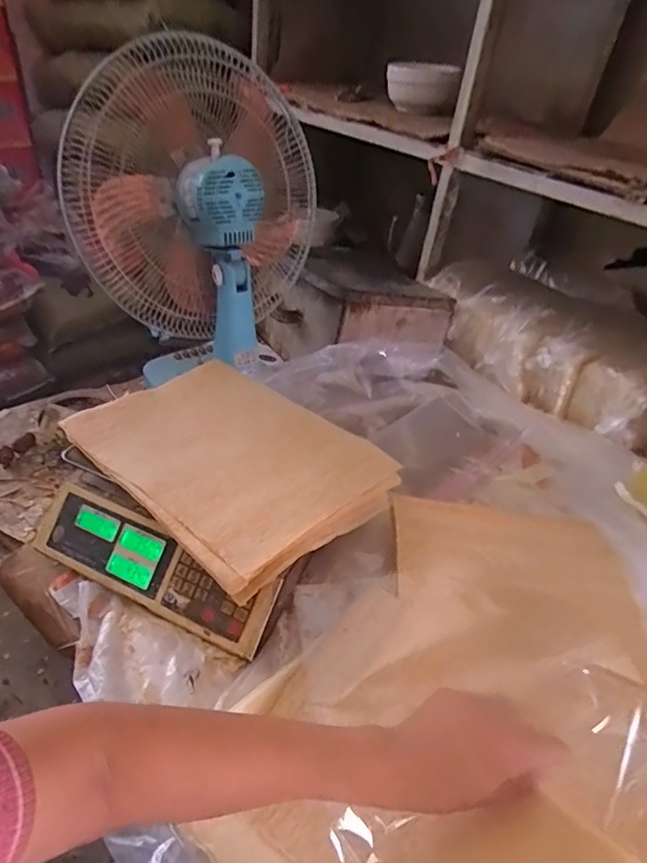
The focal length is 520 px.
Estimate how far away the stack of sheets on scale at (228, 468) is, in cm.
67.1
